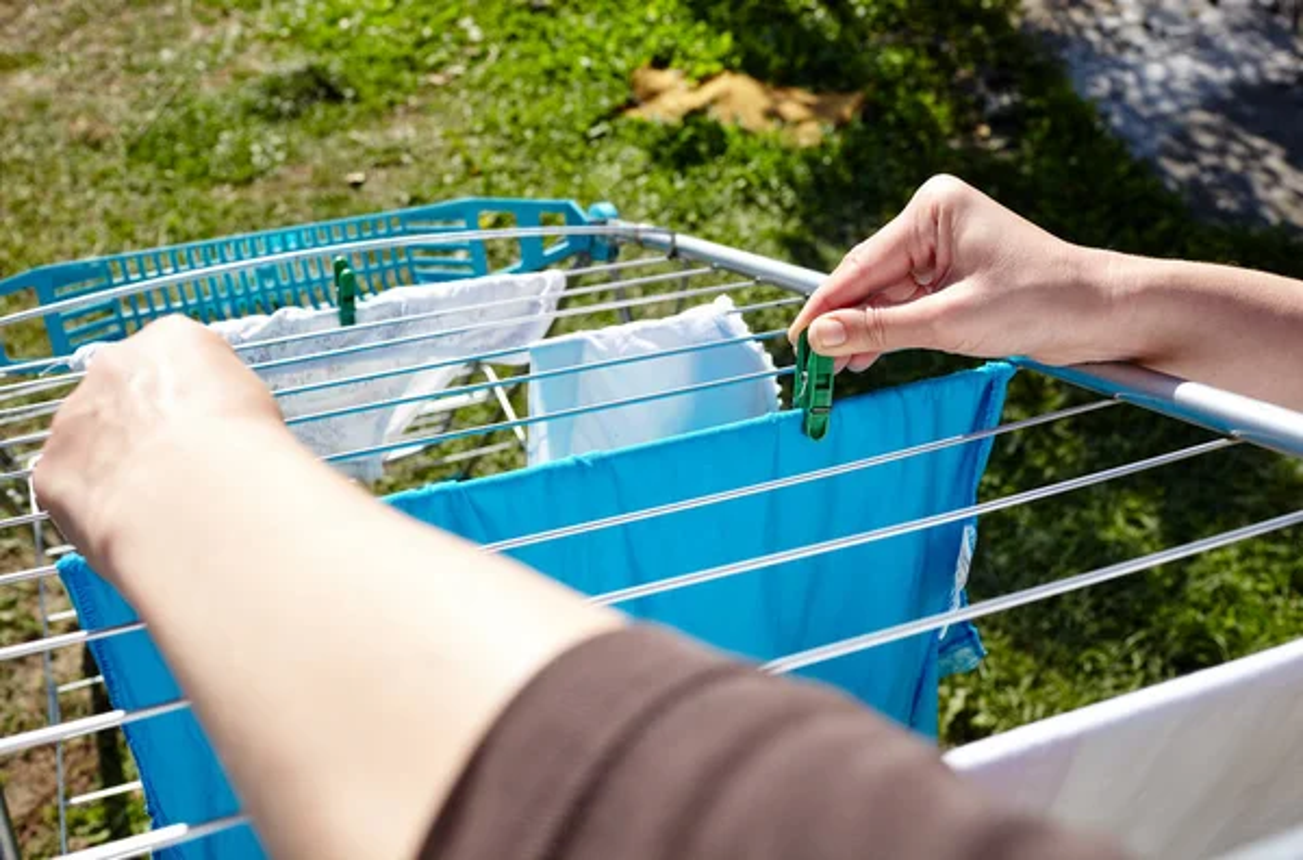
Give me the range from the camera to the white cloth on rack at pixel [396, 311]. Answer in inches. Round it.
~42 inches.
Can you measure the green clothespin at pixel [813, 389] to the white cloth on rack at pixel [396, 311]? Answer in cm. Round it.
~35 centimeters.
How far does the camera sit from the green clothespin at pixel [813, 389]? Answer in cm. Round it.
~86 centimeters.
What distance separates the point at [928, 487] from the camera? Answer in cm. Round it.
~96 centimeters.
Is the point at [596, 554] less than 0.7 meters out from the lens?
No.
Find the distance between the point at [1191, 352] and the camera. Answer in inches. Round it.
~32 inches.
